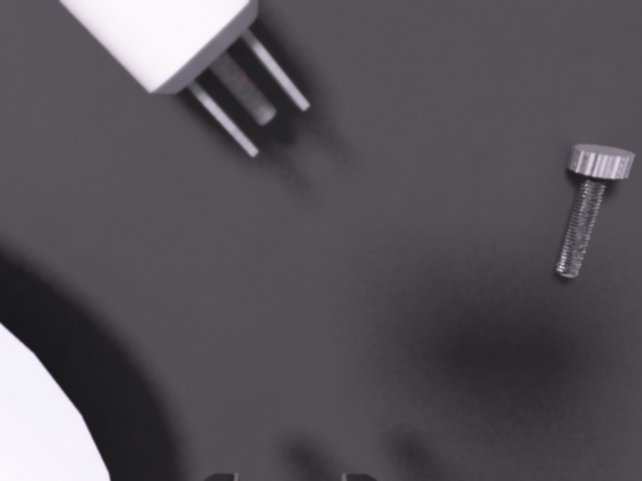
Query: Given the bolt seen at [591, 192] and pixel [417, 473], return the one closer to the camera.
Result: bolt seen at [591, 192]
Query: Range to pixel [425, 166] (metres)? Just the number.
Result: 0.130
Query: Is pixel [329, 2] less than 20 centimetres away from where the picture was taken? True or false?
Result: true
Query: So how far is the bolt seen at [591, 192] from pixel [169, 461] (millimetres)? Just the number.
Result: 140
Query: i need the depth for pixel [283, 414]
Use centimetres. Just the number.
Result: 15.0
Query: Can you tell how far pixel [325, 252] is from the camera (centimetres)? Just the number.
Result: 13.2
